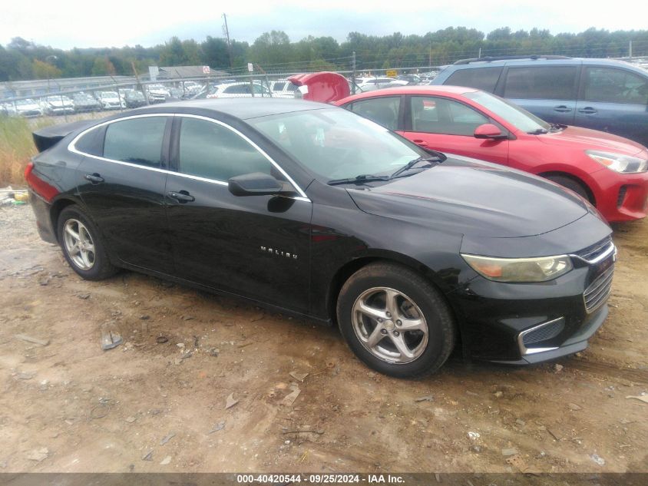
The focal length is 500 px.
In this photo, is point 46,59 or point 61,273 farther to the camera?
point 46,59

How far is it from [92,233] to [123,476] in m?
2.52

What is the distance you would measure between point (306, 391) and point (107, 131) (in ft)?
9.35

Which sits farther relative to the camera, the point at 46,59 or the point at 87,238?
the point at 46,59

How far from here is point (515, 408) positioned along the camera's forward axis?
2.77m

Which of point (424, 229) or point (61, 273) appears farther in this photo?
point (61, 273)

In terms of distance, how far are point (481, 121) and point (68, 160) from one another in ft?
13.7

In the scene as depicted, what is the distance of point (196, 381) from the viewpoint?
3.15 meters

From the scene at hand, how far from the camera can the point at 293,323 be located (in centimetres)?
381

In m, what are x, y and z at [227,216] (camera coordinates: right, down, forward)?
(-0.66, -0.18, 3.40)

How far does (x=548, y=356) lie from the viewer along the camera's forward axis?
273 cm

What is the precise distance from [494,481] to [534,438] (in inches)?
15.6

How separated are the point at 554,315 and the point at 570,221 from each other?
0.65m

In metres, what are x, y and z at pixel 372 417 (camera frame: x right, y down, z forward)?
(0.27, 0.96, 2.75)

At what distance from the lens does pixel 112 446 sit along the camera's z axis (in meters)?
2.63

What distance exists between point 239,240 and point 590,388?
2.35 metres

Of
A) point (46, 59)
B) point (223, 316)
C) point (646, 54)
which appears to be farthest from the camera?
point (46, 59)

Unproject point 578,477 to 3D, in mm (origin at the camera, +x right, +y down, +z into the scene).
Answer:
(1164, 1071, 2284)

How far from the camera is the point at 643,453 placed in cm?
241

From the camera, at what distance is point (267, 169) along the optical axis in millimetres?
3291

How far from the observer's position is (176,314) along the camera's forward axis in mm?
4048

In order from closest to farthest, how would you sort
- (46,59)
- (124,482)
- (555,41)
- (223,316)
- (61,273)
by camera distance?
(124,482), (223,316), (61,273), (555,41), (46,59)

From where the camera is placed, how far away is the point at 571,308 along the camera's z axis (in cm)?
270
